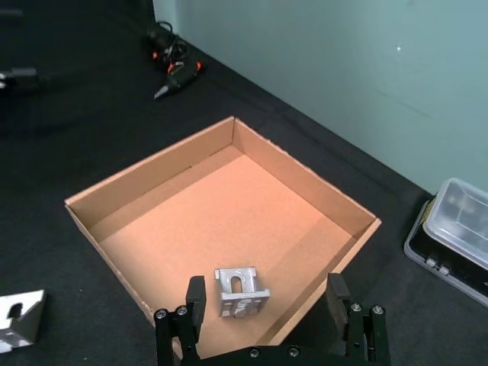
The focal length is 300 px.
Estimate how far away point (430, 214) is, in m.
0.282
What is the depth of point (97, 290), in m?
0.246
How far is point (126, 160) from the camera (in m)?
0.347
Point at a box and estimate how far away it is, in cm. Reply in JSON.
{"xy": [223, 200], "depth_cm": 32.2}
